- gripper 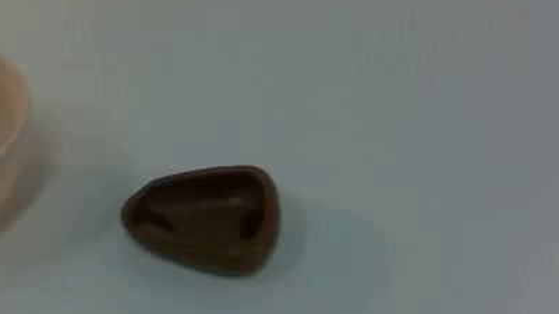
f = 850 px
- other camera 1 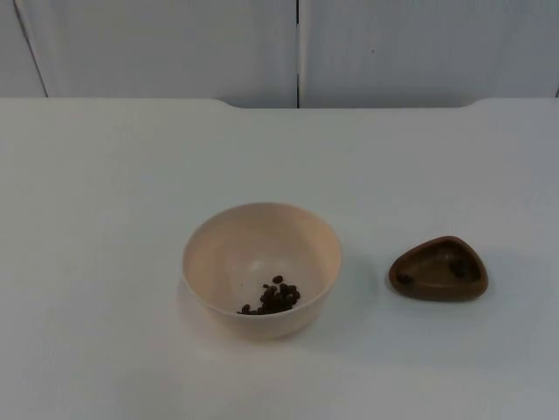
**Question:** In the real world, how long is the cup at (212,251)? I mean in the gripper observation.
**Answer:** roughly 0.094 m

